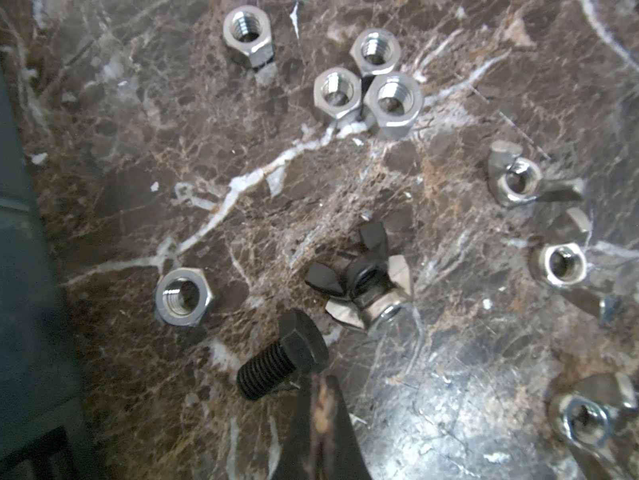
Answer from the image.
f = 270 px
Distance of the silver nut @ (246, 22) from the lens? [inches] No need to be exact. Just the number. 5
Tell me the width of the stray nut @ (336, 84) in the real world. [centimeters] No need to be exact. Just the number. 2
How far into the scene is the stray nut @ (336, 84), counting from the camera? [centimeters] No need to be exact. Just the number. 12
